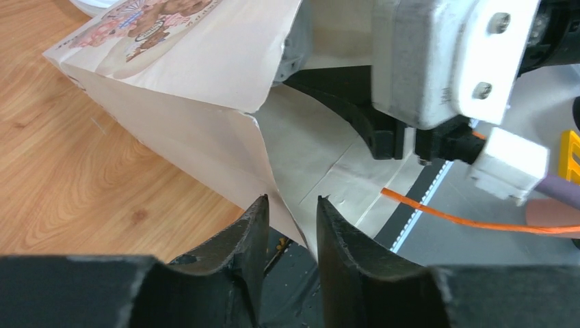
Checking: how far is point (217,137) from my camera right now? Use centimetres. 12.8 centimetres
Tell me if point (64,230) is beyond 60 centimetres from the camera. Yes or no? No
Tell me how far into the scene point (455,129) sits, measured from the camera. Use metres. 0.101 metres
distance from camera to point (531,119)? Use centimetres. 55.1 centimetres
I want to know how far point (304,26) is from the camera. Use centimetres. 24.0 centimetres
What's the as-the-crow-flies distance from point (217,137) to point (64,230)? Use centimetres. 26.2 centimetres
